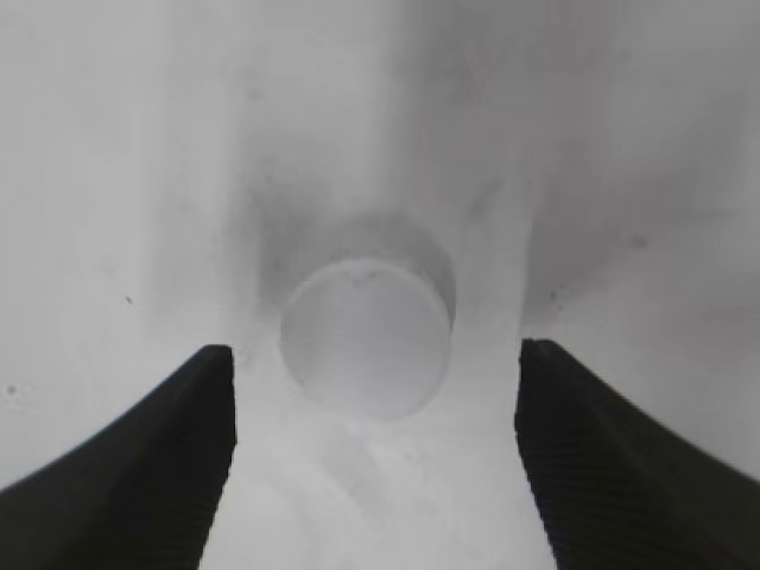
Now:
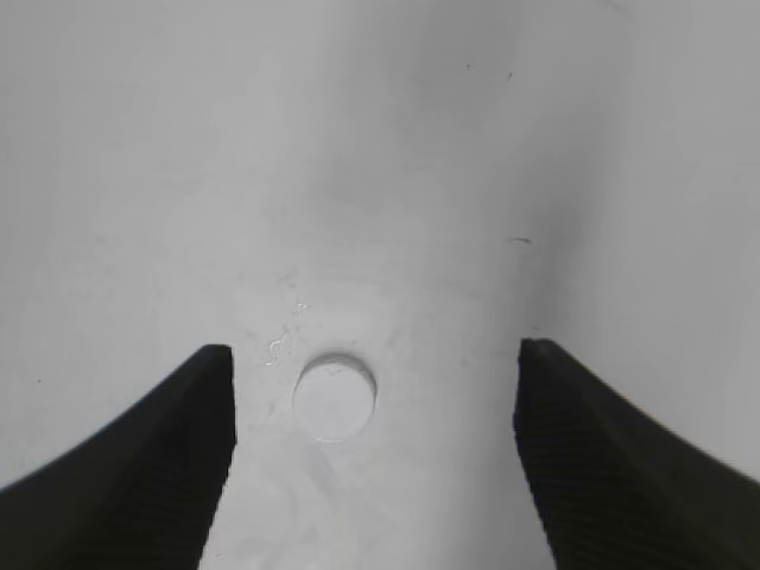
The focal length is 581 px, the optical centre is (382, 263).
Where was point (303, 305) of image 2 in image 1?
[281, 134]
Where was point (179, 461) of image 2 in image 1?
on the gripper
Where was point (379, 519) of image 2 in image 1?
[473, 543]
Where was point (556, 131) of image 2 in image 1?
out of view
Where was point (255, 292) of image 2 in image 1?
[179, 114]
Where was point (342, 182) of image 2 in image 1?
out of view
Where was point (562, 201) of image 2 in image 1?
out of view
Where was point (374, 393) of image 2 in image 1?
[448, 309]
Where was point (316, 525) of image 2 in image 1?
[355, 555]
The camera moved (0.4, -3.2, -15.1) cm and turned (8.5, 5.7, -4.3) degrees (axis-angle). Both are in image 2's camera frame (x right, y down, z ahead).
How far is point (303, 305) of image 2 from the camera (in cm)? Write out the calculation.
In image 1: (281, 134)
Lens distortion: small
Without the rotation = (281, 134) rotated by (-8.5, -5.7, 4.3) degrees = (230, 211)
Shift in y = 211 - 305 = -94 px
Pixels from centre = 211 - 263 = -52 px
Depth = (focal length * move down - pixels from centre * move ahead) / shift = (581 * (-3.2) - (-52) * (-15.1)) / (-94) = (-1859.2 - 785.2) / (-94) = -2644.4 / (-94) = 28.1 cm
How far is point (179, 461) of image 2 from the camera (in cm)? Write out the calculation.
In image 1: it moves with the camera, so can't triangulate
Depth by eye: about 9.2 cm
